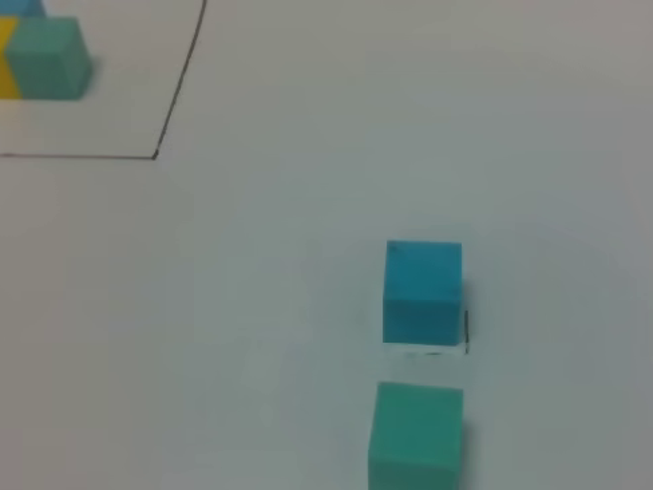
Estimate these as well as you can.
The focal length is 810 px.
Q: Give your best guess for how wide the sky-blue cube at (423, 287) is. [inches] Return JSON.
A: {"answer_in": 1.5}
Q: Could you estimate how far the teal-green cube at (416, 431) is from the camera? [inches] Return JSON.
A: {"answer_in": 14.6}
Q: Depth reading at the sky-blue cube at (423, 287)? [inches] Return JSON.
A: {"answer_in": 16.4}
